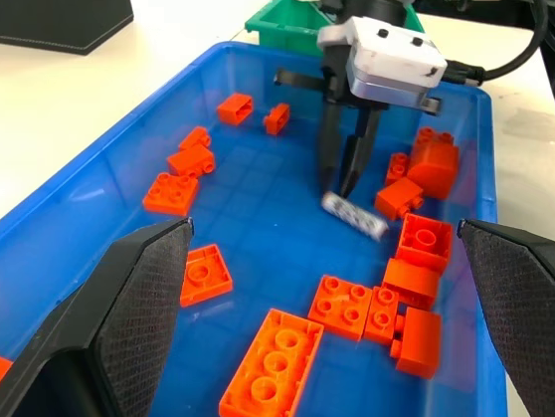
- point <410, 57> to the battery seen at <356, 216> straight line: 111 millimeters
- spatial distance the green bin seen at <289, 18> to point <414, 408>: 399 millimeters
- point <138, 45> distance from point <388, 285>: 456 millimeters
